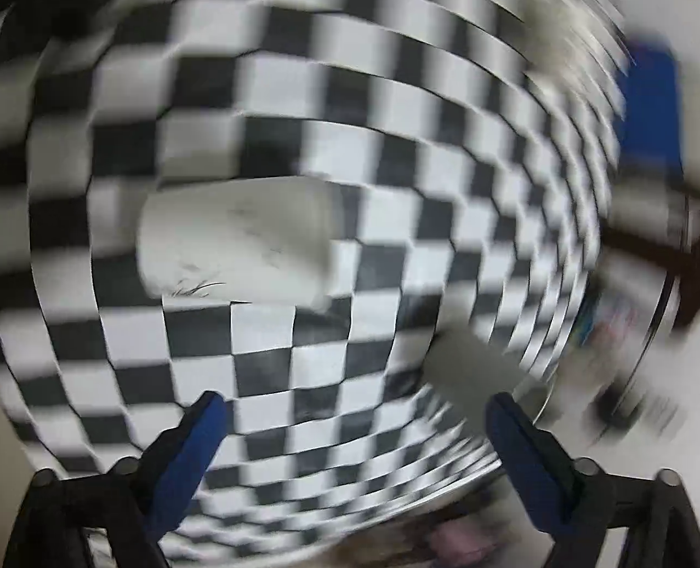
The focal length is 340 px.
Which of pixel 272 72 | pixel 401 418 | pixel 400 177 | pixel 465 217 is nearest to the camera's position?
pixel 272 72

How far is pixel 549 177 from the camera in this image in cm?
21.7

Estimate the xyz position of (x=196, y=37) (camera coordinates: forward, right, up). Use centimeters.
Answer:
(9.8, -6.2, 10.0)

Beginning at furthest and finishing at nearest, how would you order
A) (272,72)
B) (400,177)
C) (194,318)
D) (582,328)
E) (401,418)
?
1. (582,328)
2. (401,418)
3. (400,177)
4. (194,318)
5. (272,72)

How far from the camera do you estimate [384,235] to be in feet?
0.565

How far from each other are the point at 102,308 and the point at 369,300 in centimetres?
13.5

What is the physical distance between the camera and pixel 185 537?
7.41 inches

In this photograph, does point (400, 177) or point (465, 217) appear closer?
point (400, 177)

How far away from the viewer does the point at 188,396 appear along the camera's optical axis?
153 mm

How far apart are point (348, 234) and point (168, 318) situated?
0.094 metres

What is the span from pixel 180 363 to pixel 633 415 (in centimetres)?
197.4

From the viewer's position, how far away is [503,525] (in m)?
2.108

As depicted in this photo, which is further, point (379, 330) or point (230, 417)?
point (379, 330)

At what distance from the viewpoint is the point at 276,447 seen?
0.192 meters

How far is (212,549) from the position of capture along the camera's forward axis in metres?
0.205

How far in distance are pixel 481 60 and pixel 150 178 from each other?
186 mm

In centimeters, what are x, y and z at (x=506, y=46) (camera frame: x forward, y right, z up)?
(16.0, 9.9, 15.5)

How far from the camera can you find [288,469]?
20.3 centimetres

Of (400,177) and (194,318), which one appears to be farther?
(400,177)

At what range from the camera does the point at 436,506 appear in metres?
2.131

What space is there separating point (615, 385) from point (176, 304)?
81.35 inches

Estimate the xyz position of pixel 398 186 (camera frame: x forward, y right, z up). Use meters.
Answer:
(0.165, 0.025, 0.050)

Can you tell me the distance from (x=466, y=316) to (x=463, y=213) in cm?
7.4
